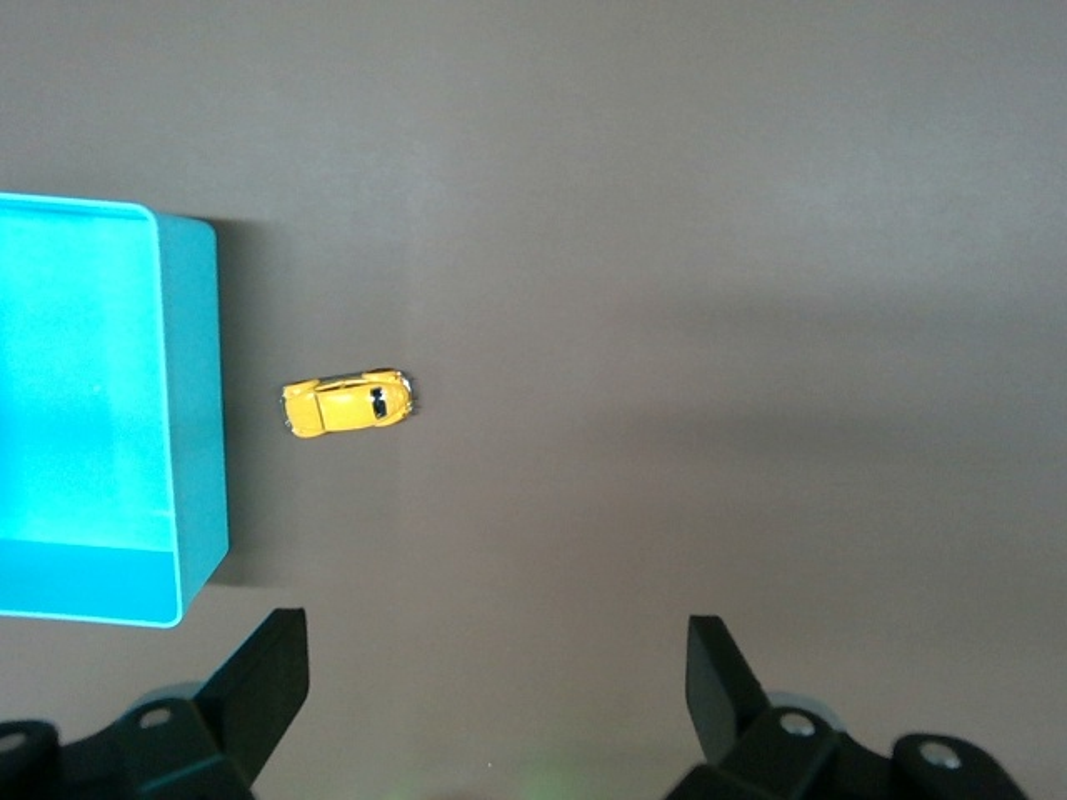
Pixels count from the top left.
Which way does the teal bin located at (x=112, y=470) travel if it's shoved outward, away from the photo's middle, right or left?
Left.
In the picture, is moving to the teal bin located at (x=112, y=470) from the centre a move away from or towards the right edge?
Away from.
